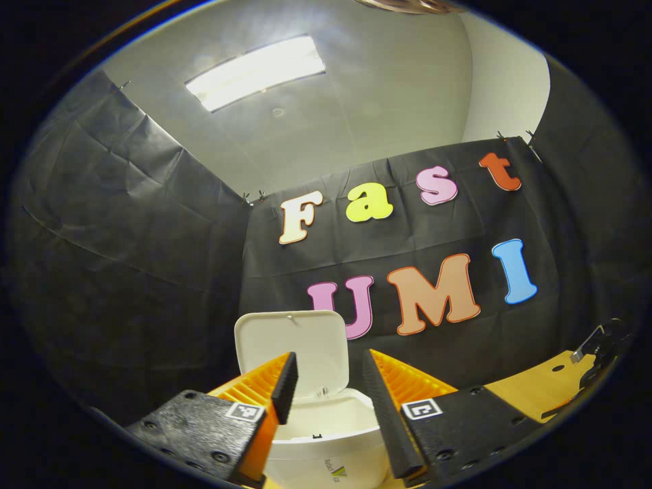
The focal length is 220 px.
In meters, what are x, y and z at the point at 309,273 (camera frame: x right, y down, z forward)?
(-0.074, 0.145, 0.938)

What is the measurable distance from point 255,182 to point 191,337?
231.4 centimetres

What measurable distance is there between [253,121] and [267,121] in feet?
0.47

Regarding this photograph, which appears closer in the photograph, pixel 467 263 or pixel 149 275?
pixel 149 275

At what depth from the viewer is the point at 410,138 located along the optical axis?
6.804ft

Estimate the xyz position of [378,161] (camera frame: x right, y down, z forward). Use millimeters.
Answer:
(284, -513, 1062)

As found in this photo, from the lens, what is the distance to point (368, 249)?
0.87m

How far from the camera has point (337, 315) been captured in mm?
341

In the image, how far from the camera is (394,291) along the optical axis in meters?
0.75

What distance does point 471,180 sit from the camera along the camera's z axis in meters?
0.79

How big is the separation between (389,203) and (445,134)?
1.98m

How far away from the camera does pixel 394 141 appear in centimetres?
213.1

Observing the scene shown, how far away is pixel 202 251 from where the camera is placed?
853mm

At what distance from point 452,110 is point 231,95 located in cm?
232.2

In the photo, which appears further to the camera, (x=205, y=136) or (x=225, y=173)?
(x=225, y=173)

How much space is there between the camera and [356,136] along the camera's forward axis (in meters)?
2.07
